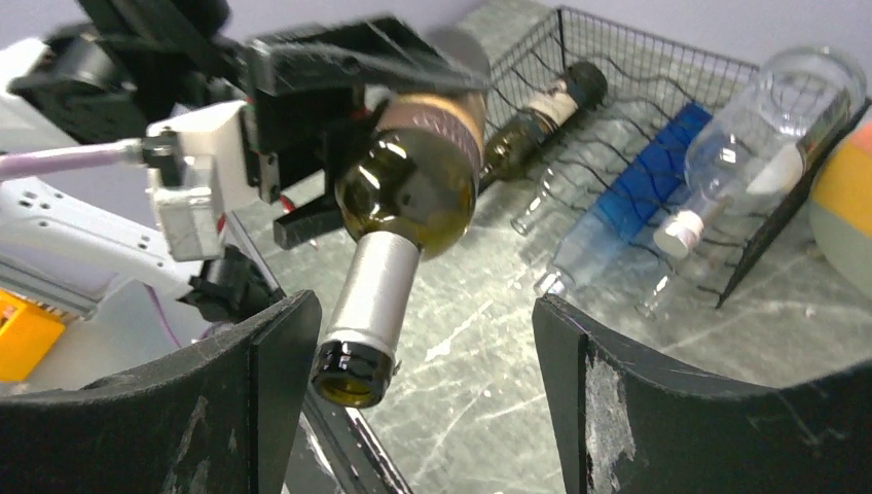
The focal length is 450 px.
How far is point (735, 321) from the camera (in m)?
0.49
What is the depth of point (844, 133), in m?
0.39
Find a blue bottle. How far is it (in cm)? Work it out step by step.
Location: (613, 221)
Opposite edges: (606, 188), (645, 223)
Size in the image = sqrt((645 - 606)^2 + (223 - 188)^2) = 52 px
Actual size: about 6.0 cm
Distance = focal length * actual size / size in the image = 450 * 6.0 / 52 = 51.9 cm
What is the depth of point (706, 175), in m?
0.41
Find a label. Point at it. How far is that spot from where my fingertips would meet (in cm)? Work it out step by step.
Where the fingertips would meet: at (426, 301), depth: about 14.9 cm
Label: at (552, 102), depth: about 61.6 cm
Ahead = object depth - fingertip depth = 61.6 - 14.9 = 46.7 cm
Right of the fingertips: about 15.6 cm
Down from the fingertips: about -21.6 cm
Distance = sqrt(ahead^2 + right^2 + down^2) = sqrt(46.7^2 + 15.6^2 + (-21.6)^2) = 53.8 cm
